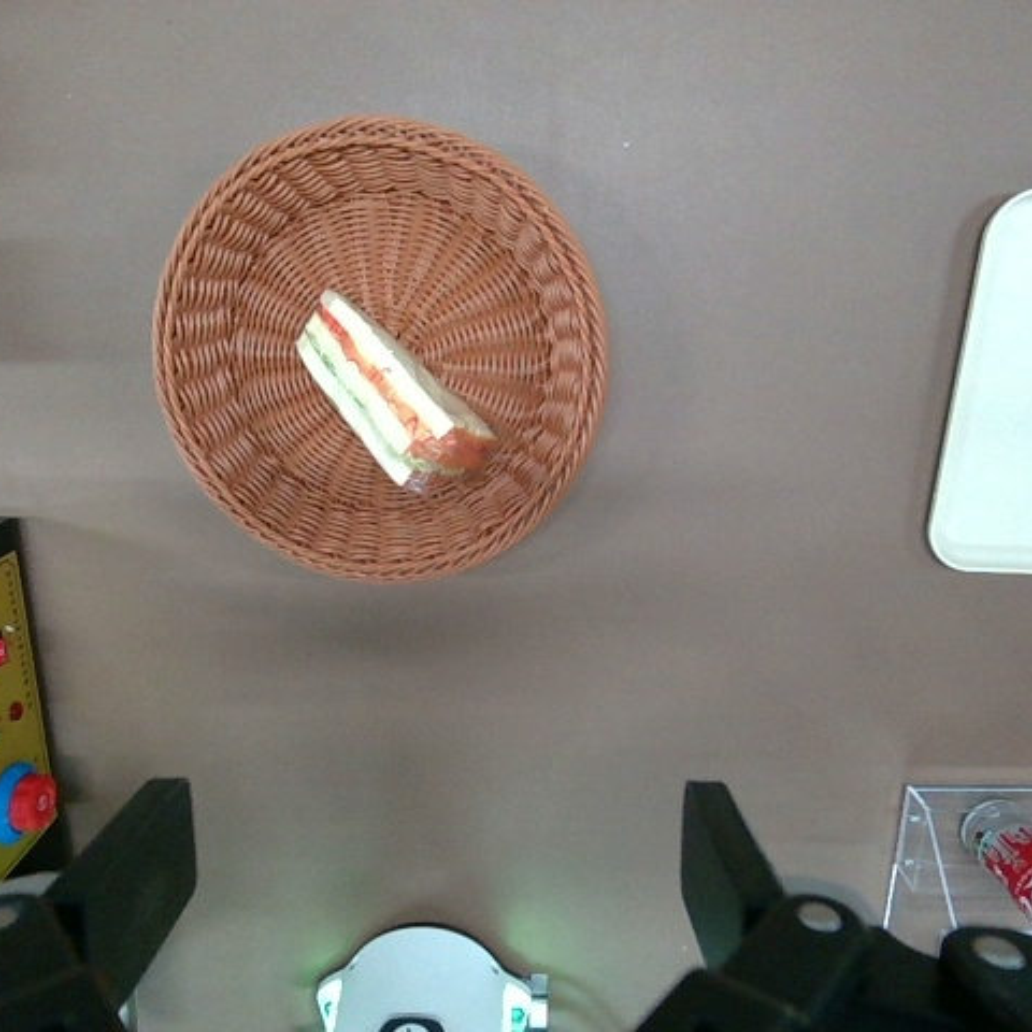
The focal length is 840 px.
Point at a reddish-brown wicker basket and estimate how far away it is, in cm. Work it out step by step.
Pixel: (398, 213)
Endpoints: (380, 119), (380, 579)
Span in pixels = 579 - 119 = 460 px
Real span: about 29.1 cm
Depth = focal length * real span / span in pixels = 840 * 29.1 / 460 = 53.1 cm
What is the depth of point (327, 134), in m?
0.50
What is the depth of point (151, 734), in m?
0.67
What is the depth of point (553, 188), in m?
0.55
